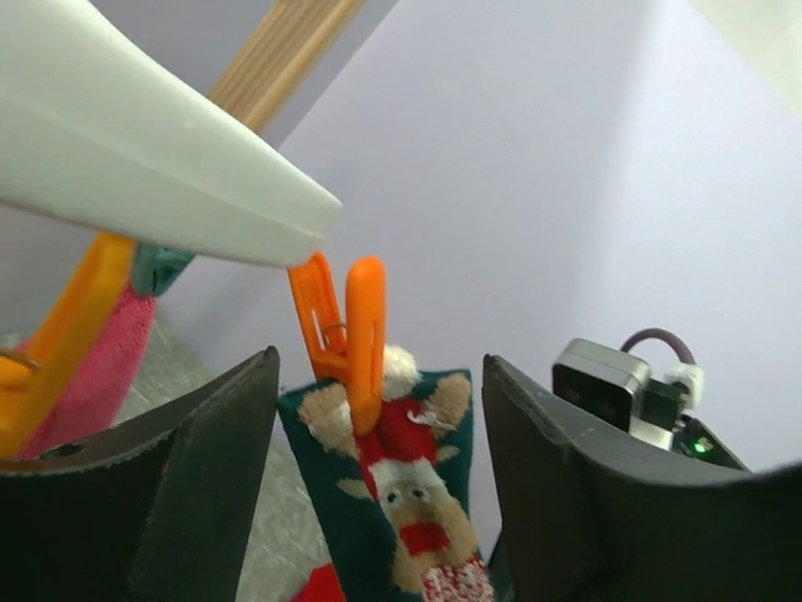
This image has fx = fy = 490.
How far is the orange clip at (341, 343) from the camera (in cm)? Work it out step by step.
Real span ~ 2.5 cm
Endpoints: (306, 343), (384, 343)
Apparent span = 384 - 306 = 78 px
Depth = focal length * real span / apparent span = 490 * 2.5 / 78 = 15.7 cm
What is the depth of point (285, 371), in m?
0.822
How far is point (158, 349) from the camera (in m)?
0.766
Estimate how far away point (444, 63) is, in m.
0.702
